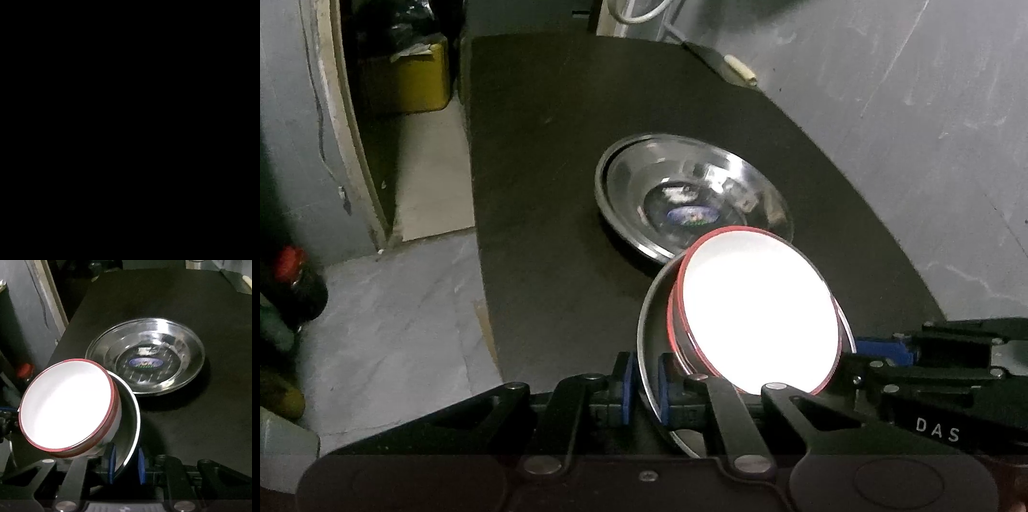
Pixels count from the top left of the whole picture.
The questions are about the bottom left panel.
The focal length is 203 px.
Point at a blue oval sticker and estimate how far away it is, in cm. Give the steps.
Position in the image: (144, 363)
Edge pixels: (128, 362), (162, 363)
Size in pixels = √((162 − 128)² + (363 − 362)²) = 34 px
Real size ≈ 5.0 cm
Depth = focal length × real size ÷ size in pixels = 203 × 5.0 ÷ 34 = 29.9 cm
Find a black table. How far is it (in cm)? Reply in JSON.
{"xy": [246, 384], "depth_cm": 25.3}
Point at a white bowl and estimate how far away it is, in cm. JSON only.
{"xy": [68, 405], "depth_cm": 15.9}
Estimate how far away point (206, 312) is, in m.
0.37
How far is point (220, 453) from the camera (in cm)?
20.3
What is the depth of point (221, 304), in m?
0.39
